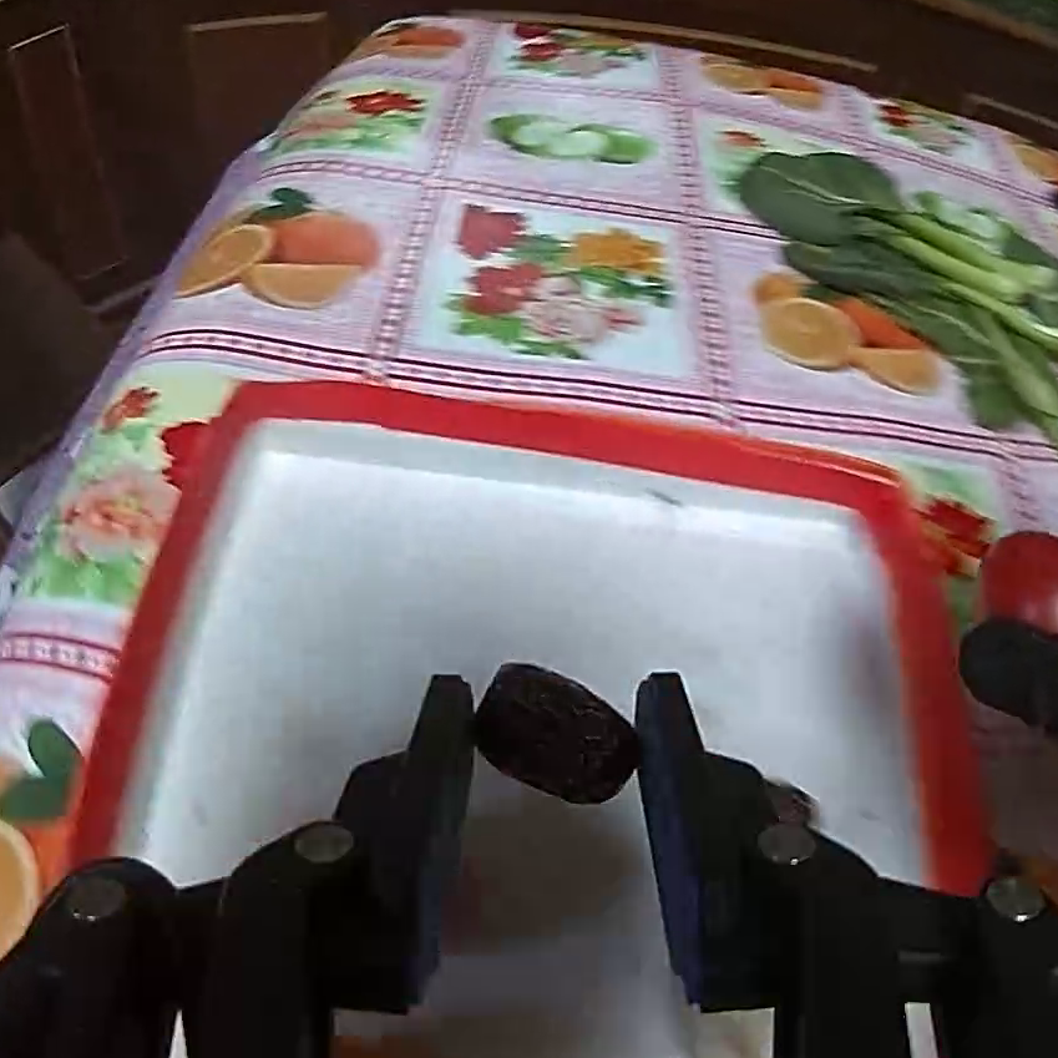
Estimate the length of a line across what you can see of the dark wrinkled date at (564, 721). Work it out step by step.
Real span ≈ 1.8 cm
Opposite edges: (532, 787), (582, 685)
Span in pixels = √((582 − 532)² + (787 − 685)²) = 114 px
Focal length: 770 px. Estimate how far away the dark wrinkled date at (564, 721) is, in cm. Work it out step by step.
Distance = focal length × real span / span in pixels = 770 × 1.8 / 114 = 12.2 cm
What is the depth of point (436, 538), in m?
0.21
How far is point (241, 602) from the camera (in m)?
0.19
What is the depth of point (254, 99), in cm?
103.3
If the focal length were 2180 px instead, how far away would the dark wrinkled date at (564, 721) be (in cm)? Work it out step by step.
Distance = focal length × real span / span in pixels = 2180 × 1.8 / 114 = 34.4 cm
